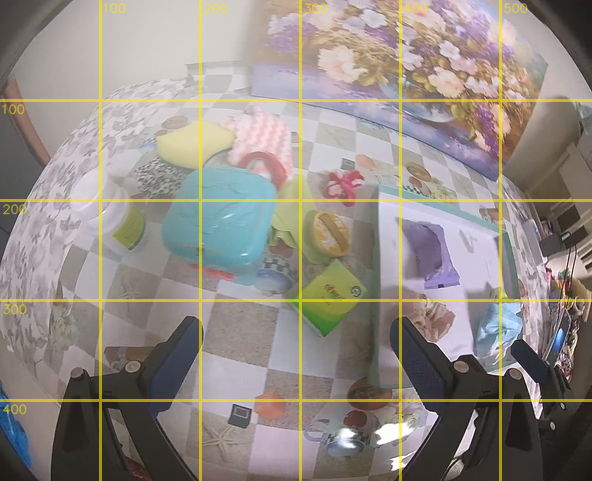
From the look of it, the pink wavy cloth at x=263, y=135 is 28.4 cm from the camera.
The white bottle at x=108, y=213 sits 15.4 cm from the camera.
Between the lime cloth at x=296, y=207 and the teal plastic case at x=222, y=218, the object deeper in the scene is the lime cloth.
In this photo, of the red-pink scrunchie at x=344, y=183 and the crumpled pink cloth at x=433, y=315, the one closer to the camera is the crumpled pink cloth.
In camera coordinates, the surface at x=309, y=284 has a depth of 21.1 cm.
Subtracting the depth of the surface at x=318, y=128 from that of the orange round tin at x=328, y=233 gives -10.2 cm.
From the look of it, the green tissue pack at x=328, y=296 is 20.7 cm from the camera.
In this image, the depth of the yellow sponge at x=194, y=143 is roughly 23.0 cm.
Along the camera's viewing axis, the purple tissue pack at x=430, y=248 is 23.6 cm out.
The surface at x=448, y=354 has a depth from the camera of 21.5 cm.
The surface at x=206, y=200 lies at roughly 15.8 cm from the camera.
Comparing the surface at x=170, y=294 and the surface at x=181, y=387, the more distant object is the surface at x=170, y=294.
